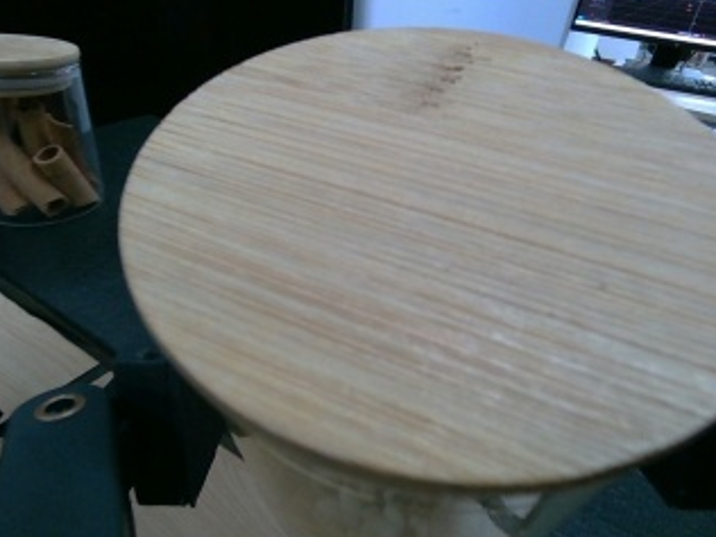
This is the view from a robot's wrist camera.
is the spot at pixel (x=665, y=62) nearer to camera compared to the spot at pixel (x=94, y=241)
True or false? False
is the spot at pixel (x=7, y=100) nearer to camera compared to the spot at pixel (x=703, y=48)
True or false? True
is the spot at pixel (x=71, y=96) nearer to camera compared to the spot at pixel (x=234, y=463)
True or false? True
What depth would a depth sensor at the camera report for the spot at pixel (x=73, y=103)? Approximately 25.7 centimeters
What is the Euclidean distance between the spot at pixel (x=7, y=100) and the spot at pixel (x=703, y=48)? Approximately 173.1 centimeters
